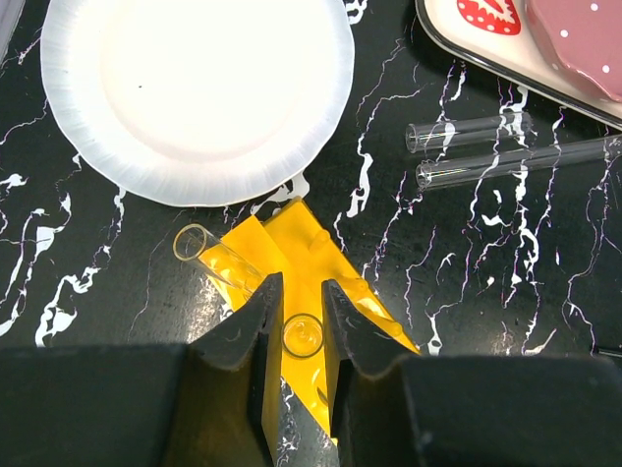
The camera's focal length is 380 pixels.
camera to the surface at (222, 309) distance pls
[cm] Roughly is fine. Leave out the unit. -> 28
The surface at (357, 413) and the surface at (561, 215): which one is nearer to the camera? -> surface at (357, 413)
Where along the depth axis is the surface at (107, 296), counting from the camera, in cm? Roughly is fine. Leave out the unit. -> 28
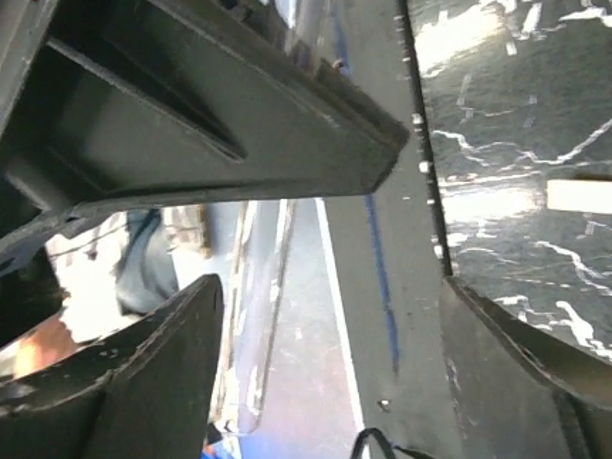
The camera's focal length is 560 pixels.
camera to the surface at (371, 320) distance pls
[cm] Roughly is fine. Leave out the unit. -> 40
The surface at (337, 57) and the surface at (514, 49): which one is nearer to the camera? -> surface at (514, 49)
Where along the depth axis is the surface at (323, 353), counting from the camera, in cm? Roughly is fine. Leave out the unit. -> 48
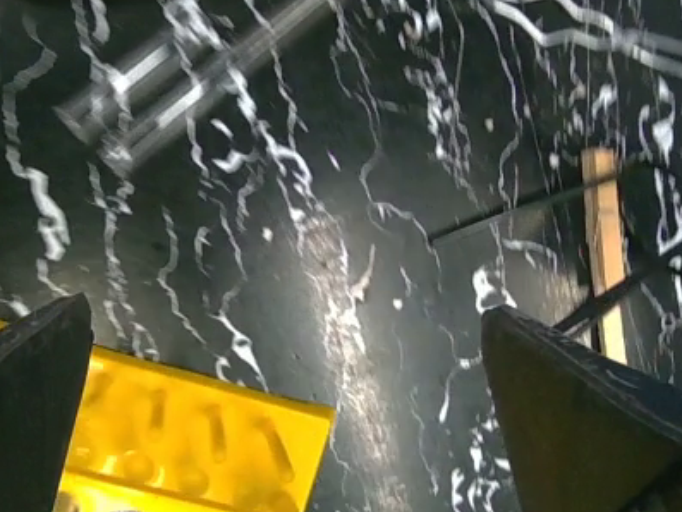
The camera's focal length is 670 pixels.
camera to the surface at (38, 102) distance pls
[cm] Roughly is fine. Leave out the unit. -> 36
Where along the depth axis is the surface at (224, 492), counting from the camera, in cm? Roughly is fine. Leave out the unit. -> 38
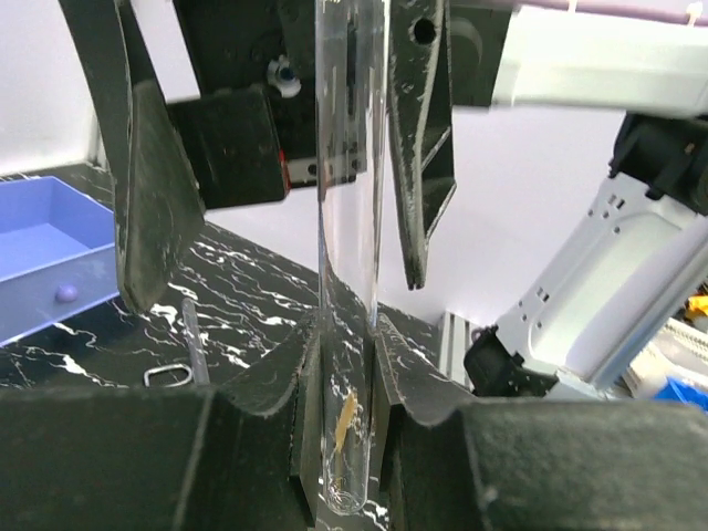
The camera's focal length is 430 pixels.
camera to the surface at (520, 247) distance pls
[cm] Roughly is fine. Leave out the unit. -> 73
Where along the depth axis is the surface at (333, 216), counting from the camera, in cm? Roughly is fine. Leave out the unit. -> 10
